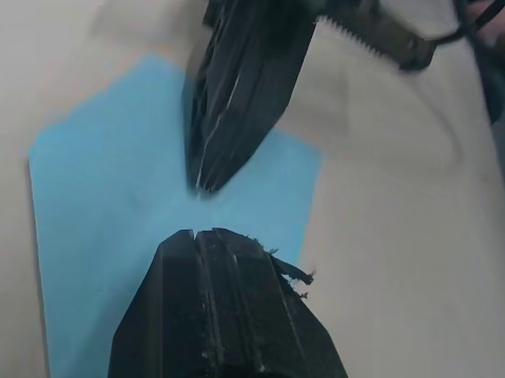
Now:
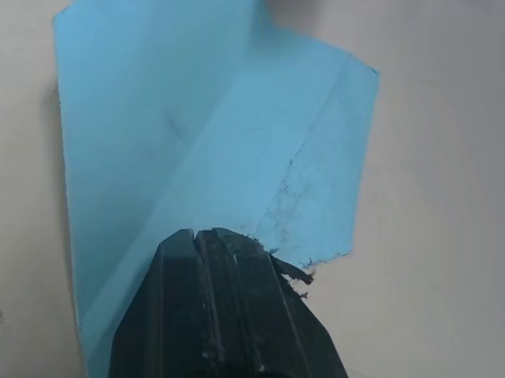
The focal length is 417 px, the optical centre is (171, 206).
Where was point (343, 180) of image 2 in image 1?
hidden
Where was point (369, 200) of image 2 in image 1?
hidden
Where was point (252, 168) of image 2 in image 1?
hidden
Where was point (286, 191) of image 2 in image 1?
hidden
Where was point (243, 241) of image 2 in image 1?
on the gripper
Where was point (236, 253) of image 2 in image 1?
on the gripper
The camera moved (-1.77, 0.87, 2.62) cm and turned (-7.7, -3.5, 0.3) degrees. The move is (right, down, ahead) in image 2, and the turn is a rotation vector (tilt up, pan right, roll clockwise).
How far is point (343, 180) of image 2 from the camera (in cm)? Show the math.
Same point in image 1: hidden, so can't triangulate
Depth ≈ 11.9 cm
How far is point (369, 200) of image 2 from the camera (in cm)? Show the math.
Same point in image 1: hidden, so can't triangulate
Depth ≈ 12.2 cm
